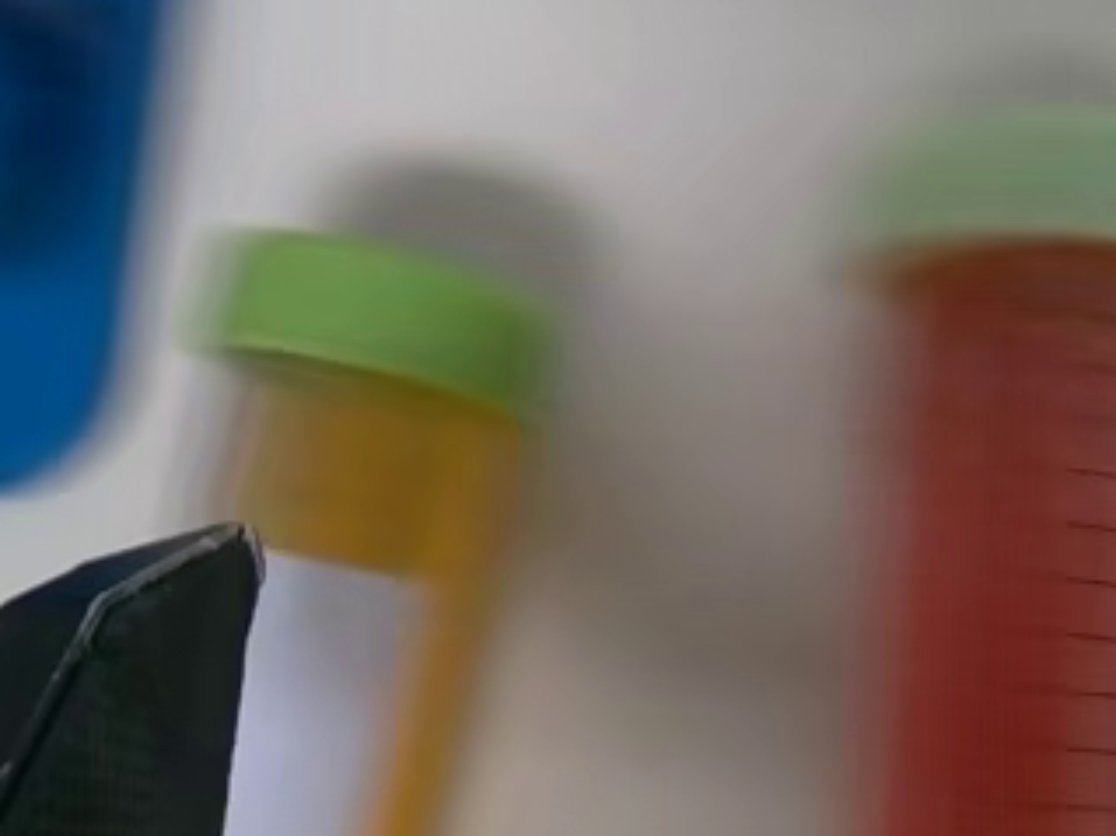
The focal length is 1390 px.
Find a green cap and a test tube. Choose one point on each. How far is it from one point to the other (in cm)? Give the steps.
Green cap: at (351, 302), depth ≈ 12.2 cm
Test tube: at (1051, 246), depth ≈ 12.3 cm
Difference in the image plane ≈ 6.2 cm
Depth difference = 12.3 - 12.2 = 0.1 cm
Straight-line distance = √(difference in the image plane² + depth difference²) = √(6.2² + 0.1²) = 6.2 cm
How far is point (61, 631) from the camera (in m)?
0.07
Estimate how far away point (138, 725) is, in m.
0.08
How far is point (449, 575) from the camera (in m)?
0.13
